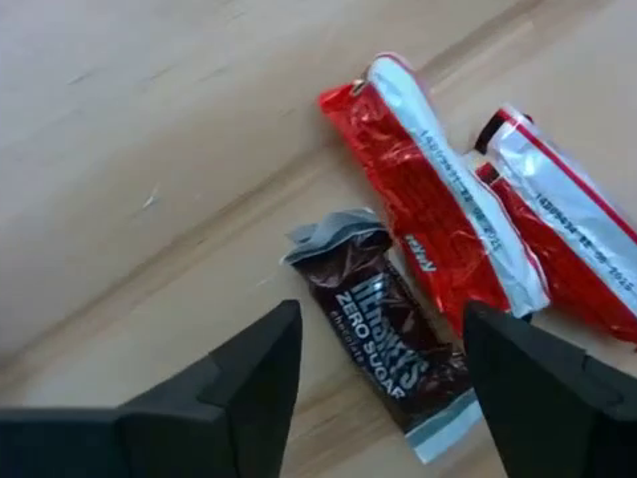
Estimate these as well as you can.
Looking at this photo, what's the depth of the spot at (627, 175)? Answer in a sentence.

The spot at (627, 175) sits about 12.8 centimeters away.

For this image, determine the depth of the spot at (40, 29). Tell me briefly.

Approximately 12.2 centimeters.

Based on this photo, what's the distance between the spot at (136, 102) and the spot at (567, 375)? Tell me briefly.

Straight line: 12.2 centimeters.

What's the range from the camera to the spot at (612, 21)? Answer in a sentence.

Its depth is about 13.0 centimeters.

The spot at (136, 102) or the spot at (567, 375): which one is farther away from the camera? Answer in a sentence.

The spot at (136, 102) lies farther out.

How far is it from the spot at (40, 29) over to the spot at (409, 77)? Answer in a sentence.

That's roughly 10.2 centimeters.

What's the distance to the spot at (333, 157) from the camera position? Answer in a sentence.

The camera is 12.5 centimeters from the spot at (333, 157).

Looking at this photo, what's the depth of the spot at (409, 77)? Answer in a sentence.

I'd say 11.8 centimeters.

